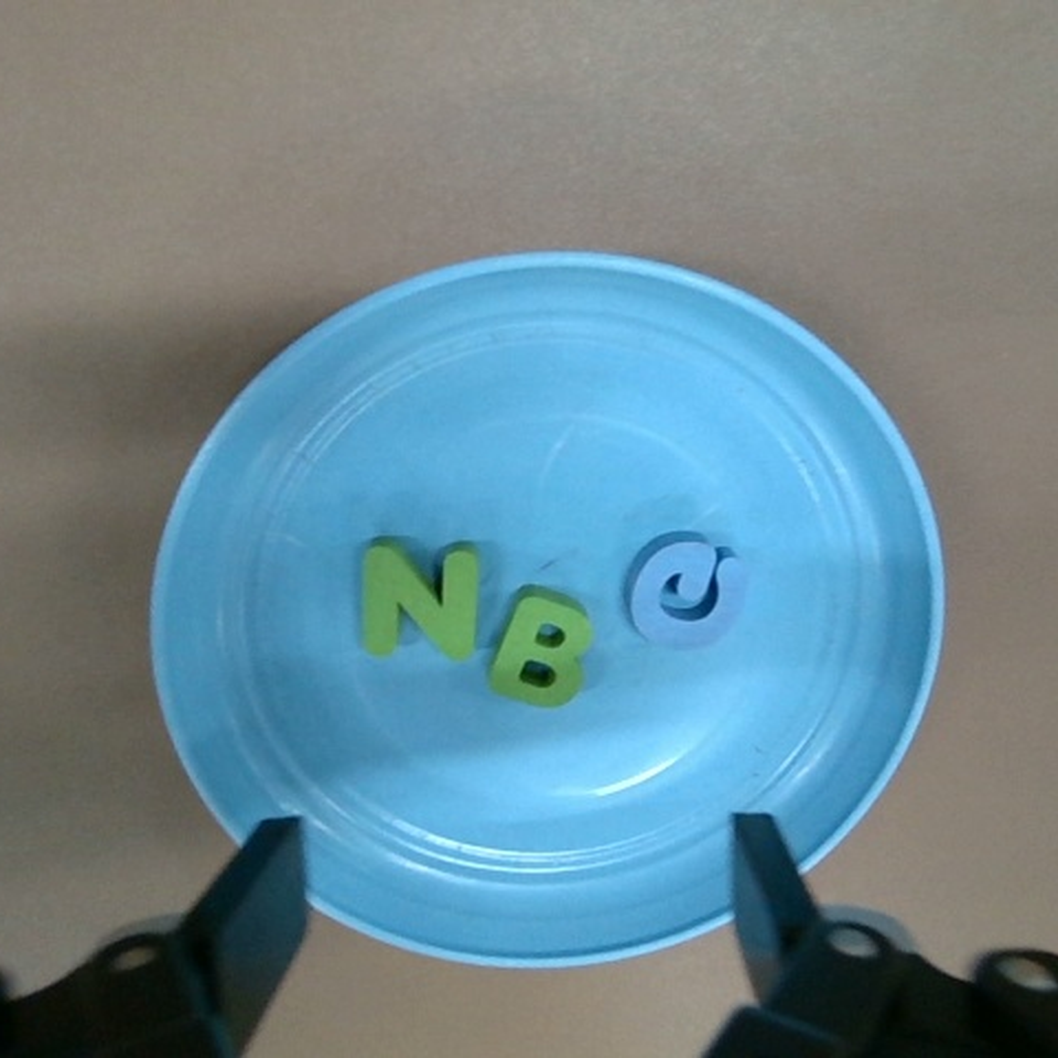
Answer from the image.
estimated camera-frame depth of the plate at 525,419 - 8.4 inches
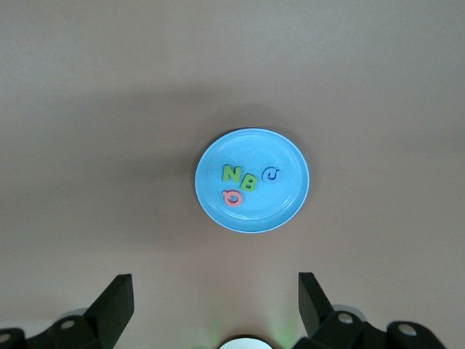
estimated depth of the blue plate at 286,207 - 20.4 inches
